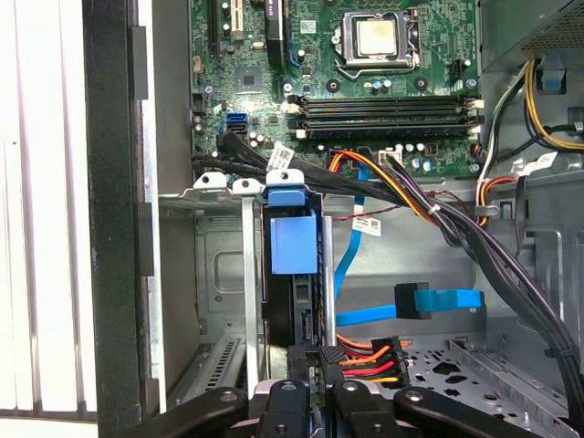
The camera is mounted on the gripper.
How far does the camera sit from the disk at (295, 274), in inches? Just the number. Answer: 6.6
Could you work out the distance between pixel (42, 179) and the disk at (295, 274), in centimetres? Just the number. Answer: 28.2
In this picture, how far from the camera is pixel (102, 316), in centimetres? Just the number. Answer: 14.9
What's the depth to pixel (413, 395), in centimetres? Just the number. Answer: 10.4
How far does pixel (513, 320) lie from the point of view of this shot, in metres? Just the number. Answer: 0.274
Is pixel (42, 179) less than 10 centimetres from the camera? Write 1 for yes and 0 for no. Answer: 0
